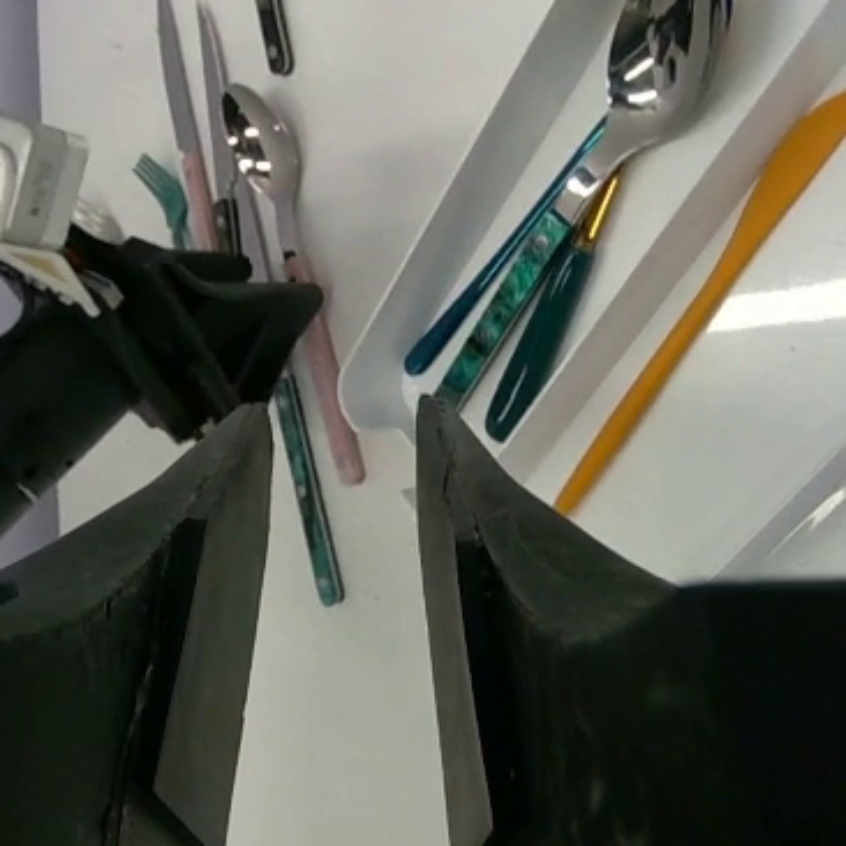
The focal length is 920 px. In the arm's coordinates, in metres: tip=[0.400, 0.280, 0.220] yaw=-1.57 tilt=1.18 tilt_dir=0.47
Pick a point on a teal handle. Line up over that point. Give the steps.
Teal handle: pixel (664, 21)
Going straight down, the gripper lands at: (823, 404)
Error right in the picture ≈ -0.028 m
Error up in the picture ≈ 0.119 m
Picture right, in the arm's axes = (cos(yaw), sin(yaw)) = (cos(-1.57), sin(-1.57)) = (0.001, -1.000)
Picture up, in the arm's axes = (-sin(yaw), cos(yaw)) = (1.000, 0.001)
Move = error right × picture right + error up × picture up = -0.028 × (0.001, -1.000) + 0.119 × (1.000, 0.001) = (0.119, 0.028) m
Target = tip + move = (0.400, 0.280) + (0.119, 0.028) = (0.519, 0.308) m
Distance to move = √(0.119² + 0.028²) = 0.122 m
Lined up already (within 0.02 m)? 0.122 ≥ 0.02, so no
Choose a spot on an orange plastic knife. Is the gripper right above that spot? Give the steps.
Orange plastic knife: pixel (717, 285)
Going straight down, the gripper lands at: (823, 404)
Error right in the picture ≈ -0.030 m
Error up in the picture ≈ 0.039 m
Picture right, in the arm's axes = (cos(yaw), sin(yaw)) = (cos(-1.57), sin(-1.57)) = (0.001, -1.000)
Picture up, in the arm's axes = (-sin(yaw), cos(yaw)) = (1.000, 0.001)
Move = error right × picture right + error up × picture up = -0.030 × (0.001, -1.000) + 0.039 × (1.000, 0.001) = (0.039, 0.030) m
Target = tip + move = (0.400, 0.280) + (0.039, 0.030) = (0.439, 0.310) m
Distance to move = √(0.039² + 0.030²) = 0.049 m
Lined up (within 0.02 m)? 0.049 ≥ 0.02, so no
